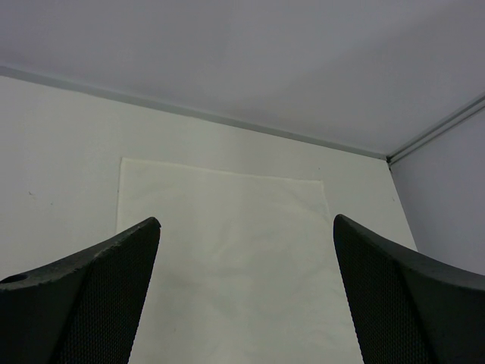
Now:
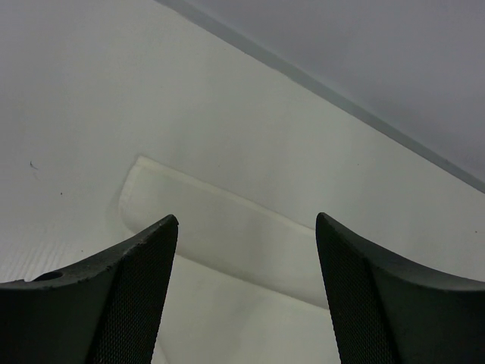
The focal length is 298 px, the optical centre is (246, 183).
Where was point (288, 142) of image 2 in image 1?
[176, 147]
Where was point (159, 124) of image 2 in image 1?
[95, 156]
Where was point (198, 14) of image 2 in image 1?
[100, 91]
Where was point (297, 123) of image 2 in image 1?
[179, 135]
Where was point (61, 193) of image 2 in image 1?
[51, 204]
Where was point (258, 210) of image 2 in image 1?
[169, 187]
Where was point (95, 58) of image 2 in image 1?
[47, 131]
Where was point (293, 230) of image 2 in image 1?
[193, 192]
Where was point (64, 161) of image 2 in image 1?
[47, 187]
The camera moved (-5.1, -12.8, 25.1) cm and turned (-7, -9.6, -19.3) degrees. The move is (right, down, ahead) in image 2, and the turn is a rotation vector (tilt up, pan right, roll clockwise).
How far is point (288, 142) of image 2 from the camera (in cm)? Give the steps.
Match in image 1: (176, 147)
Lens distortion: small
Corrected for the turn = (176, 147) rotated by (7, 9.6, 19.3) degrees = (247, 98)
Disparity in y = 98 − 142 = -44 px
Pixels from centre = 98 − 183 = -85 px
Depth = (focal length × move down − pixels from centre × move ahead) ÷ disparity = (298 × (-12.8) − (-85) × 25.1) ÷ (-44) = (-3814.4 − (-2133.5)) ÷ (-44) = -1680.9 ÷ (-44) = 38.2 cm
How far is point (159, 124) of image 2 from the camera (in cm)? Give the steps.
Match in image 1: (95, 156)
Lens distortion: small
Corrected for the turn = (95, 156) rotated by (7, 9.6, 19.3) degrees = (172, 83)
Disparity in y = 83 − 124 = -41 px
Pixels from centre = 83 − 183 = -100 px
Depth = (focal length × move down − pixels from centre × move ahead) ÷ disparity = (298 × (-12.8) − (-100) × 25.1) ÷ (-41) = (-3814.4 − (-2510)) ÷ (-41) = -1304.4 ÷ (-41) = 31.8 cm
